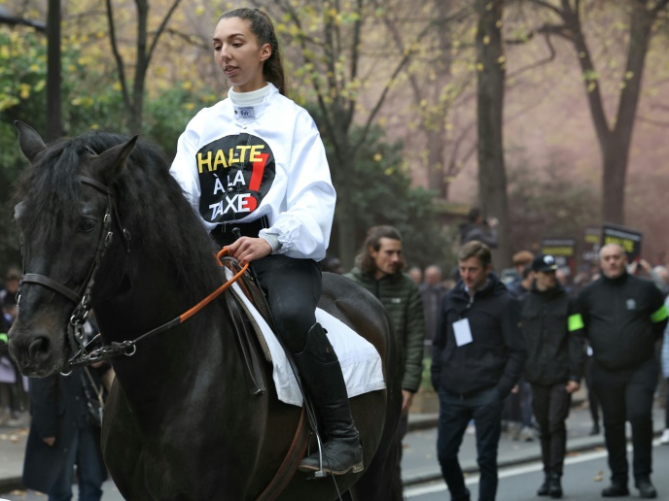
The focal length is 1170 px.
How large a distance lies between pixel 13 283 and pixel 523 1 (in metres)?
13.4

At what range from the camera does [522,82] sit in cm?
4364

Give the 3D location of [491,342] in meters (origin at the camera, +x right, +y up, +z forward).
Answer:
(1.29, -0.76, 9.65)

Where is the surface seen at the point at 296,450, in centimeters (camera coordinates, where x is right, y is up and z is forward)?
(-16, -84, 487)

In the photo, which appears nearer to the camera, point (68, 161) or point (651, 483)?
point (68, 161)

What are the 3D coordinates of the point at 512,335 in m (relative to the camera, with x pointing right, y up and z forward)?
(1.46, -0.70, 9.58)

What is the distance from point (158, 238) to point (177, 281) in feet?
0.77

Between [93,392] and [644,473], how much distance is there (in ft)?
16.9

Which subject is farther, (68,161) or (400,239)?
(400,239)

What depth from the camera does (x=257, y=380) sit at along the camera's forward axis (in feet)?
15.2

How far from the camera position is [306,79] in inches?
725

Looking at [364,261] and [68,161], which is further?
[364,261]

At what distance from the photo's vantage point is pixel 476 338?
9646mm

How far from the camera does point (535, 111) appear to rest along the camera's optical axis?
192 feet

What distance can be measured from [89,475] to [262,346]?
4.66 meters

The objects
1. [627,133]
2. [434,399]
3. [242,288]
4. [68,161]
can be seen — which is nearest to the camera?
[68,161]

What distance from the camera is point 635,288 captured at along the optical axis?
36.7 ft

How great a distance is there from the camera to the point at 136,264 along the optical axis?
4.30 m

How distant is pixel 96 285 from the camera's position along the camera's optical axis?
4.06 meters

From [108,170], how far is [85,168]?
0.09 metres

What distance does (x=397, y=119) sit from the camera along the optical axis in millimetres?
47218

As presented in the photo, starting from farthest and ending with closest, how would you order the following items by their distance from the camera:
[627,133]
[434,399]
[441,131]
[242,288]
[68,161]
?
[441,131]
[627,133]
[434,399]
[242,288]
[68,161]

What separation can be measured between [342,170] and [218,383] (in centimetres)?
1426
